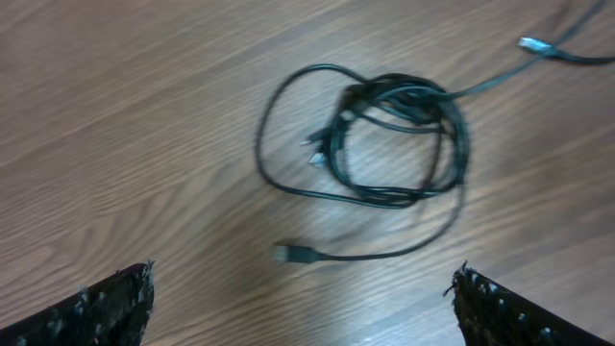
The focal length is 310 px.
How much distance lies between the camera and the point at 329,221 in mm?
293

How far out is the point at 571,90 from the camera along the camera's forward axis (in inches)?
11.65

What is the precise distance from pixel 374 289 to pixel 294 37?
0.822ft

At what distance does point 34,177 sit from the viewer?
0.976 ft

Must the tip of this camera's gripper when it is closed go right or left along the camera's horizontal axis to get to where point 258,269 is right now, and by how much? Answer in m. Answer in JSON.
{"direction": "left", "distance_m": 0.046}

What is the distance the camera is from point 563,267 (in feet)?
0.948

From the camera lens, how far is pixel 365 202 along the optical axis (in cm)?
29.2

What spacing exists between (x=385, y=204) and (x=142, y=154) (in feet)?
0.772

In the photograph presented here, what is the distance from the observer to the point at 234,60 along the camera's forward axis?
0.987ft

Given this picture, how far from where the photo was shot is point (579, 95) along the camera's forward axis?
0.970 ft

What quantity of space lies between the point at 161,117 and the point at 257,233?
14.3cm

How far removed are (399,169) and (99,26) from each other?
1.061ft

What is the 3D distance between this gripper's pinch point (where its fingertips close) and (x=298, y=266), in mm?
203

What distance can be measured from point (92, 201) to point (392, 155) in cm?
28.9

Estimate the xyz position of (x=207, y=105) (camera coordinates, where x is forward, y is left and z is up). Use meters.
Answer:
(0.299, 0.097, 0.065)

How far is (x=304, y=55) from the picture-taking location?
0.300m

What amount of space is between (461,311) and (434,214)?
21.3cm

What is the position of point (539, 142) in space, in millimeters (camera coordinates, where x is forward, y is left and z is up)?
(294, -220, 29)

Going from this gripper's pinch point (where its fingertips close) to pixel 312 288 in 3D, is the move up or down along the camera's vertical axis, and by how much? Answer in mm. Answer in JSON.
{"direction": "down", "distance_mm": 74}

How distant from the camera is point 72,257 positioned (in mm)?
294

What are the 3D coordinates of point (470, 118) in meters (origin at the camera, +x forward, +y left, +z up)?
(0.296, -0.154, 0.052)

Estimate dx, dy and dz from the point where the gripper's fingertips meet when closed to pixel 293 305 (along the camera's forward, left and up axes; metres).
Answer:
(0.194, 0.013, -0.089)
